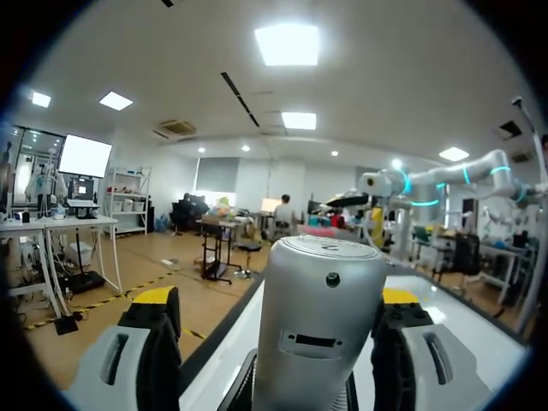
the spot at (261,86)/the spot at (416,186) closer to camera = the spot at (416,186)
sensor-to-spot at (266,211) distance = 4.93 metres
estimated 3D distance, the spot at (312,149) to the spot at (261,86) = 2.41 metres
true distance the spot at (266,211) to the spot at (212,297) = 3.39 metres
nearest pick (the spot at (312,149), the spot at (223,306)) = the spot at (223,306)
